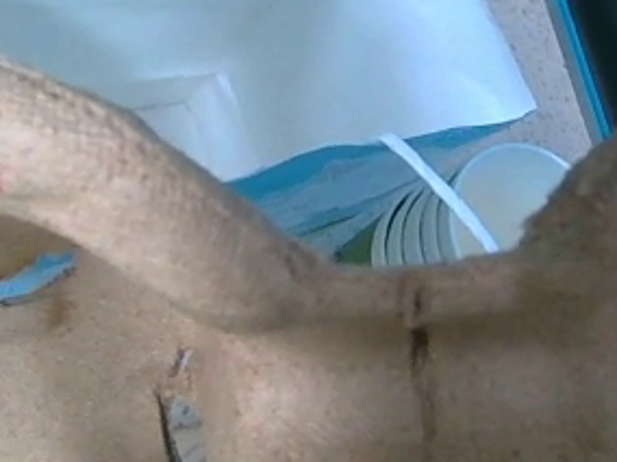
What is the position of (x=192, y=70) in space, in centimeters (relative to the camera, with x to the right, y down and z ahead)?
(-5.4, -7.7, 41.2)

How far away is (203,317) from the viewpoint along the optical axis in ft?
0.196

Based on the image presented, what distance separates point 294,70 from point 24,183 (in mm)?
320

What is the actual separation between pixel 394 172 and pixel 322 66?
0.307ft

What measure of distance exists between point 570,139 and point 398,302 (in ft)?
2.021

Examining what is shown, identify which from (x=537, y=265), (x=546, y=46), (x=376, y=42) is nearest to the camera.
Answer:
(x=537, y=265)

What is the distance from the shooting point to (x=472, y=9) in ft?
0.873

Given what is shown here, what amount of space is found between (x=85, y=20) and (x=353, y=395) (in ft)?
1.056

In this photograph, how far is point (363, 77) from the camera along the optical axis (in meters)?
0.328

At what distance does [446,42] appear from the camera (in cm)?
27.9

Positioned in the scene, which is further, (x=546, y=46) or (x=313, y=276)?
(x=546, y=46)

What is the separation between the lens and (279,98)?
392 mm

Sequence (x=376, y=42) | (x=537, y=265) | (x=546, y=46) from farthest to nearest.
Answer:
(x=546, y=46) → (x=376, y=42) → (x=537, y=265)

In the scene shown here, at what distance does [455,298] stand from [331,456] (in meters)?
0.015

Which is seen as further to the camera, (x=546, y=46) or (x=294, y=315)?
(x=546, y=46)

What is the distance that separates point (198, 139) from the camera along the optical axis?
1.495 ft

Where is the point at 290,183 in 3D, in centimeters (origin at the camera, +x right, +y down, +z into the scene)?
(-0.5, -1.3, 24.0)

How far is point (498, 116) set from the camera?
0.260 metres

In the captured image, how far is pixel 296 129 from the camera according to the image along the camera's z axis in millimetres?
393

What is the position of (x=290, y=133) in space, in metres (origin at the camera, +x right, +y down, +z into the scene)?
(-0.008, -0.046, 0.398)

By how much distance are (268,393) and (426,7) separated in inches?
9.49

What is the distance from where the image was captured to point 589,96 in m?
0.660
